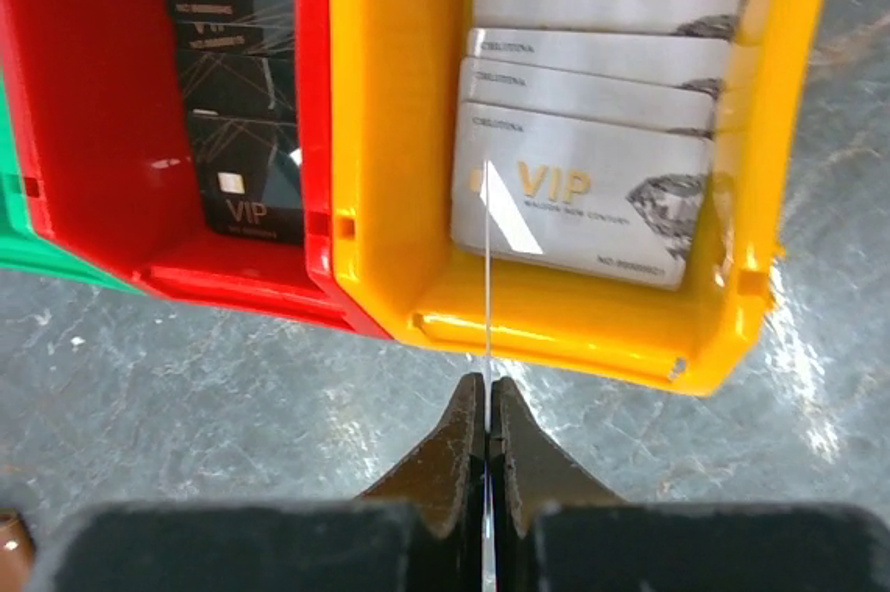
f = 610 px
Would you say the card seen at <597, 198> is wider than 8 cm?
no
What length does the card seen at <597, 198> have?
about 8.8 cm
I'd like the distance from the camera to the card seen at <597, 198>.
about 21.7 cm
